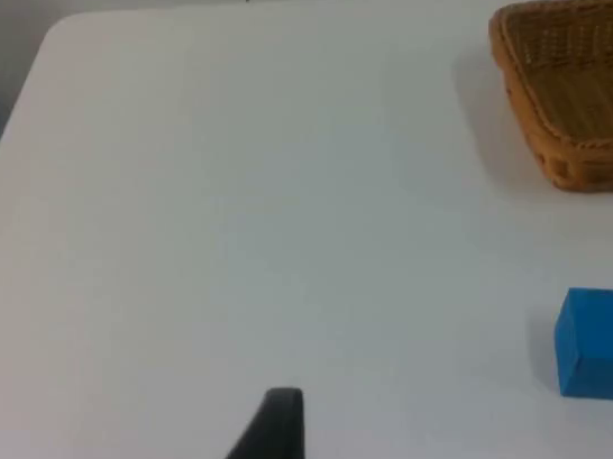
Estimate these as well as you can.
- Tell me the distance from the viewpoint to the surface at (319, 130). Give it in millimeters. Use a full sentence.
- The surface at (319, 130) is at a depth of 606 millimeters.
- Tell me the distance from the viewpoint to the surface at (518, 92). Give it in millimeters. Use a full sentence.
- The surface at (518, 92) is at a depth of 519 millimeters.
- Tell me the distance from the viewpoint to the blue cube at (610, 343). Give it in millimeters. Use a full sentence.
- The blue cube at (610, 343) is at a depth of 391 millimeters.
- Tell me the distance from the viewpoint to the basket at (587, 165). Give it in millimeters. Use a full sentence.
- The basket at (587, 165) is at a depth of 479 millimeters.
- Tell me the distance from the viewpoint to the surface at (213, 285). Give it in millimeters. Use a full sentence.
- The surface at (213, 285) is at a depth of 500 millimeters.
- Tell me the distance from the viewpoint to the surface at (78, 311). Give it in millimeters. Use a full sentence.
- The surface at (78, 311) is at a depth of 494 millimeters.
